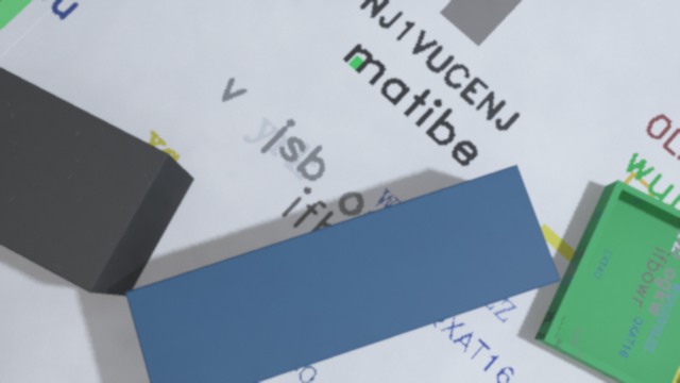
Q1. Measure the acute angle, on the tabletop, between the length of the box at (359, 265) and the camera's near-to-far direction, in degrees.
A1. 70

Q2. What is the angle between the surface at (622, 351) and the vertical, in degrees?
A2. 90

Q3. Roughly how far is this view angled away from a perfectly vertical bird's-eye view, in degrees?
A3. 10

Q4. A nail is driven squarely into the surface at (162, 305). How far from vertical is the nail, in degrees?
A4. 0

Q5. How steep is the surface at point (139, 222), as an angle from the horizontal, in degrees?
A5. 90

